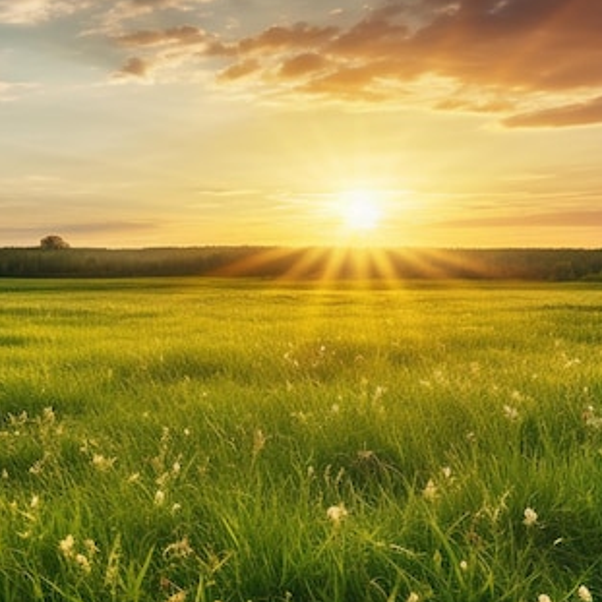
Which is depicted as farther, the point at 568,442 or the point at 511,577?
the point at 568,442

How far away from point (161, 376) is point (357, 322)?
35.8 ft

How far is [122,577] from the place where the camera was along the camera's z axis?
127 inches

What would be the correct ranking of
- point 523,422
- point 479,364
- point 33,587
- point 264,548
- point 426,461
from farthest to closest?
point 479,364
point 523,422
point 426,461
point 264,548
point 33,587

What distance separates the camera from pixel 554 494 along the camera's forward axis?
4.62 metres

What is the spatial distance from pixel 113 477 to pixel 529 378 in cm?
623

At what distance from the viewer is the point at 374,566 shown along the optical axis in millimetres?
3618

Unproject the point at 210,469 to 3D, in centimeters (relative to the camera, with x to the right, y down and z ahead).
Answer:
(-66, 120, 522)

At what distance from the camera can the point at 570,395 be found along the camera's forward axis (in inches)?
314

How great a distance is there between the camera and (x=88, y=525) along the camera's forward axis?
148 inches

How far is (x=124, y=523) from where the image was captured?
383 centimetres

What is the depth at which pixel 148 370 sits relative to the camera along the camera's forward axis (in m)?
10.5

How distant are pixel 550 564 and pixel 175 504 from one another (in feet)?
6.20

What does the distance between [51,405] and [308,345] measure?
6.00 metres

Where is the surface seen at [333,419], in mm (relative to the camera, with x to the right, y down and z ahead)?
(269, 1058, 6692)

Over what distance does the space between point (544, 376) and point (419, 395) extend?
2475 millimetres

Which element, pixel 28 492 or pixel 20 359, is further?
pixel 20 359

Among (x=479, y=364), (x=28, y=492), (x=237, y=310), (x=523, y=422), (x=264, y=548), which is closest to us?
(x=264, y=548)

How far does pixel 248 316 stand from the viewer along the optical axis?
2403cm

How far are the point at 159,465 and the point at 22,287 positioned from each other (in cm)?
7497

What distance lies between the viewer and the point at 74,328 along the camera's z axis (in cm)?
1869

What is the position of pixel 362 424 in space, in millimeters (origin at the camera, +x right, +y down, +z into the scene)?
(508, 1075, 6512)

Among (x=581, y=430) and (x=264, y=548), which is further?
(x=581, y=430)
